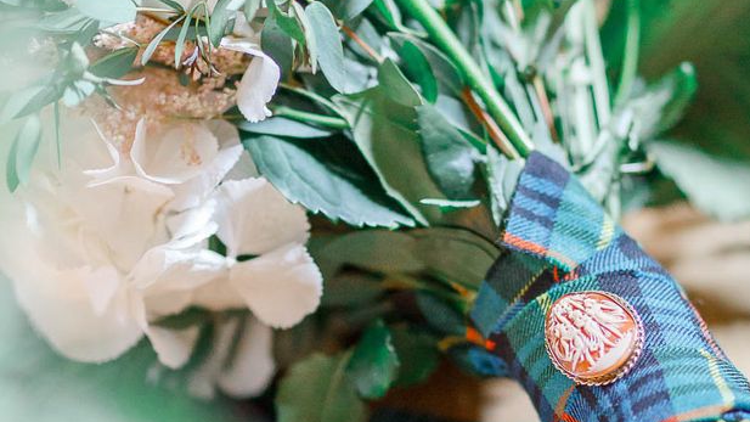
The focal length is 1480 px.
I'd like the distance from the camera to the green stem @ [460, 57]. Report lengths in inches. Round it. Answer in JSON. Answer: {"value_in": 19}
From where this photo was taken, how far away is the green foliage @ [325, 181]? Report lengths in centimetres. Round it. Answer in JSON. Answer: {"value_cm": 48}
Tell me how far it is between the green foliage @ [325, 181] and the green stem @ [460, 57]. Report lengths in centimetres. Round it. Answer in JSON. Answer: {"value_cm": 6}
